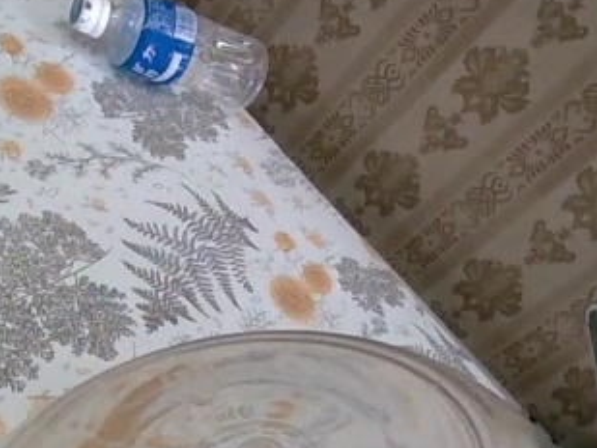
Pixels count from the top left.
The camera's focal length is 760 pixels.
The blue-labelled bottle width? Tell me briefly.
Around 0.064 metres across.
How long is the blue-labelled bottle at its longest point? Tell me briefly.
It's 0.161 metres long.
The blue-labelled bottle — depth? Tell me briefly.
It's roughly 0.570 metres from the lens.
